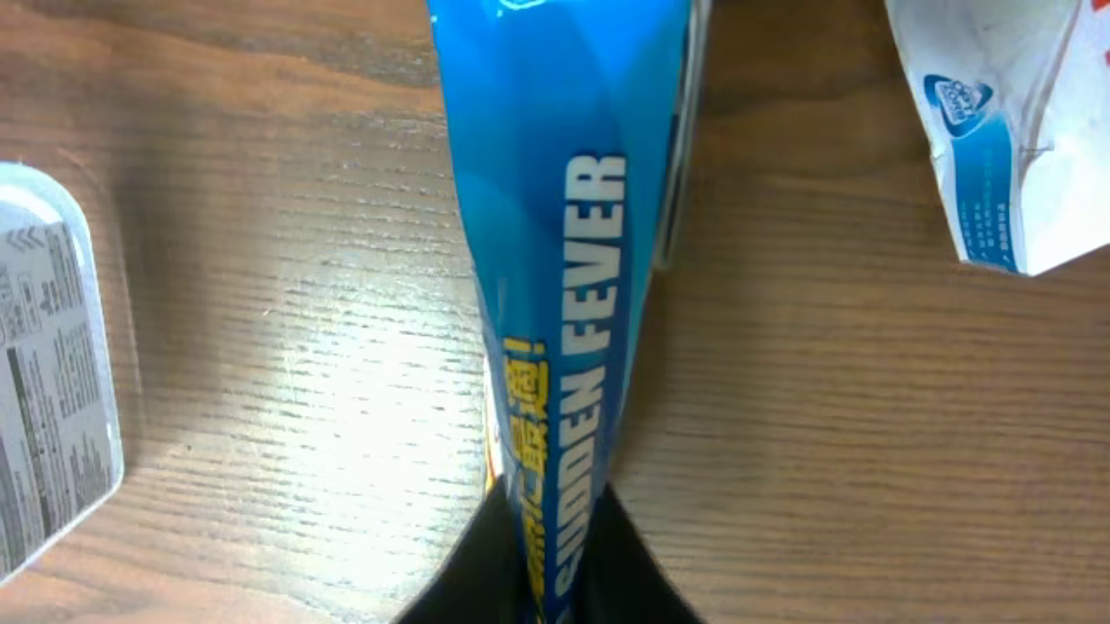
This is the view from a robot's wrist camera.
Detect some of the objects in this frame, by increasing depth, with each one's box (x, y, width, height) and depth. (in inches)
- white blue wrapper: [886, 0, 224, 276], 4.5 in
- clear plastic container: [0, 163, 123, 421], 6.3 in

